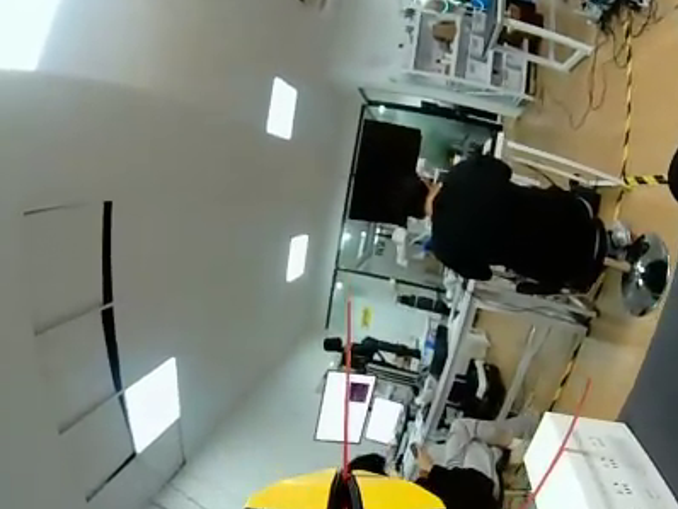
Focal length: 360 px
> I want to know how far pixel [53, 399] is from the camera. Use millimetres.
1359 mm
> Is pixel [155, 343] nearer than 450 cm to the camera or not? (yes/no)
yes
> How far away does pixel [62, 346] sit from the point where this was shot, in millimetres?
1438 mm
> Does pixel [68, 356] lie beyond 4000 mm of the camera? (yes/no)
no
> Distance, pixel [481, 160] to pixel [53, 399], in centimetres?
235.0 cm
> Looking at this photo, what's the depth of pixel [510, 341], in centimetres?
299.2 cm
